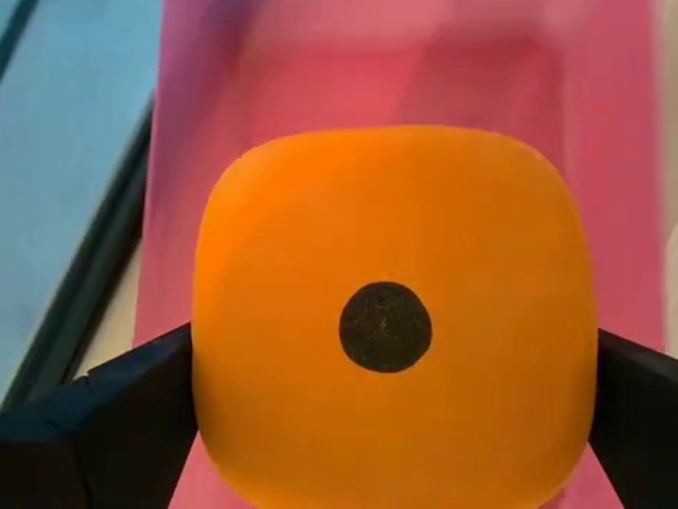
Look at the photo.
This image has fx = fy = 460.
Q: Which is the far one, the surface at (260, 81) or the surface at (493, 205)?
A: the surface at (260, 81)
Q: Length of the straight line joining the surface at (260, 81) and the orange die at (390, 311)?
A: 22 cm
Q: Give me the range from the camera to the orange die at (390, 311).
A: 9 cm
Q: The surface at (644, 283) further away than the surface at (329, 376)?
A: yes
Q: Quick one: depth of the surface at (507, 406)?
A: 8 cm
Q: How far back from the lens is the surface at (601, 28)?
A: 23 cm
